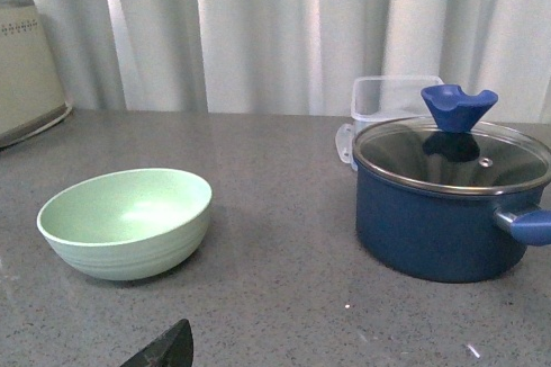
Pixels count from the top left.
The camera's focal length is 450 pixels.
the green bowl located at (126, 225) along-axis offset from the jaw tips = 29 cm.
the green bowl located at (126, 225) offset from gripper (L/R) = Left by 20 cm.
